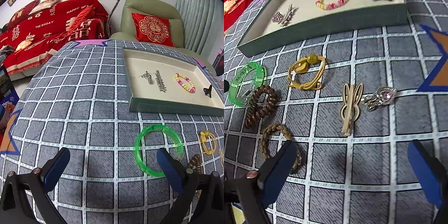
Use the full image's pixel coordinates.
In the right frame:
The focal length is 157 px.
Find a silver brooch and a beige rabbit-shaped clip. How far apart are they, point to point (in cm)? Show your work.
Silver brooch: at (381, 98), depth ≈ 14.6 cm
Beige rabbit-shaped clip: at (350, 106), depth ≈ 15.0 cm
Difference across the image ≈ 3.0 cm
Depth difference = 15.0 - 14.6 = 0.4 cm
Total distance = √(difference across the image² + depth difference²) = √(3.0² + 0.4²) = 3.0 cm
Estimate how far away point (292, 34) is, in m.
0.205
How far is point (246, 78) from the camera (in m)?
0.221
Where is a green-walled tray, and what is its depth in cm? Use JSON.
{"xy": [330, 25], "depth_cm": 19.2}
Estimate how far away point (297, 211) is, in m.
0.118
